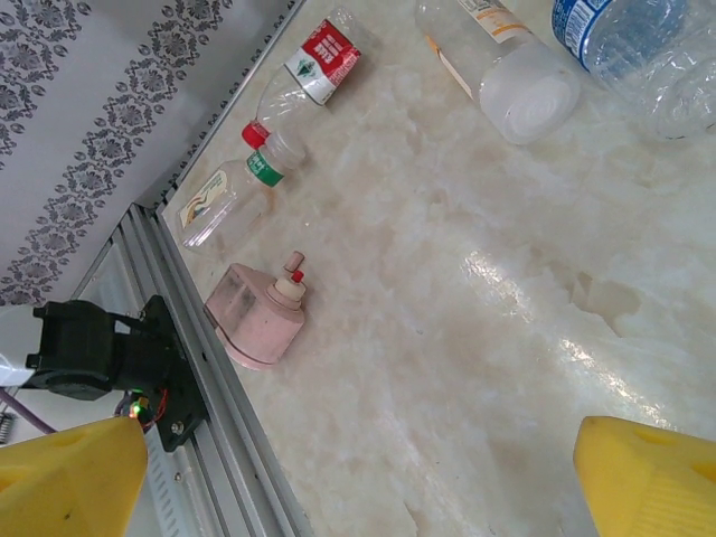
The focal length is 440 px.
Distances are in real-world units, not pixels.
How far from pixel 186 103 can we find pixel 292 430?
1.715 ft

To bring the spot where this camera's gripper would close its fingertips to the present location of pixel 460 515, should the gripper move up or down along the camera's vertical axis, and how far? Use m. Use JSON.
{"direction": "down", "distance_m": 0.122}

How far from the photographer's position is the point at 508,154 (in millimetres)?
334

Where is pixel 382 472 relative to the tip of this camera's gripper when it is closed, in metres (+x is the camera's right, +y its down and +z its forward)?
(0.017, 0.113, 0.232)

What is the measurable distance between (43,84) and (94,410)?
0.435 meters

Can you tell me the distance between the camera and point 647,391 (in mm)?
243

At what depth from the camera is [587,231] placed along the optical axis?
285 millimetres

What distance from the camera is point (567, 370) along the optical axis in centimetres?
27.0

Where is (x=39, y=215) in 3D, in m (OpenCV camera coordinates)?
(-0.475, -0.086, 0.649)

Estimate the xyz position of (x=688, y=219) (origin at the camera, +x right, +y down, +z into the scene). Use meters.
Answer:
(0.192, -0.031, 0.253)

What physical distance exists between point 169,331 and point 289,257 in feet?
0.651

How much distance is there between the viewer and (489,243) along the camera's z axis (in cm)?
32.4

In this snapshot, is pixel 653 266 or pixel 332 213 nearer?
pixel 653 266

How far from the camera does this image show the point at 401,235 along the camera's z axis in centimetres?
37.3

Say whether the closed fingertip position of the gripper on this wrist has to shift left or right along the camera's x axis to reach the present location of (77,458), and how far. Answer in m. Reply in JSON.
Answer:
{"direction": "left", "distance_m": 0.047}

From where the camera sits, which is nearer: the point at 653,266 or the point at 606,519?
the point at 606,519

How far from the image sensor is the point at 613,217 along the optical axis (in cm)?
27.8

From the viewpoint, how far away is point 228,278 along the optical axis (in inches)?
16.06

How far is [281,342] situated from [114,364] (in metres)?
0.193

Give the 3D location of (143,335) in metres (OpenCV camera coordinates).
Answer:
(-0.251, 0.072, 0.511)

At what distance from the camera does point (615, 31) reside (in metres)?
0.250

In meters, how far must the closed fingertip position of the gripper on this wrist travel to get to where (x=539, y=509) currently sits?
0.224

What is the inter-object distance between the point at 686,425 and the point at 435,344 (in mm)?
154

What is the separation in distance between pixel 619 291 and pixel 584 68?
0.167 meters

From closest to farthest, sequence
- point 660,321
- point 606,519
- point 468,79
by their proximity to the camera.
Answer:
1. point 606,519
2. point 660,321
3. point 468,79

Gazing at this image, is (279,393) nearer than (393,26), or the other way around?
(279,393)

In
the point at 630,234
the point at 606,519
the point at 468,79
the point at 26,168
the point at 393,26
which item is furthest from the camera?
the point at 26,168
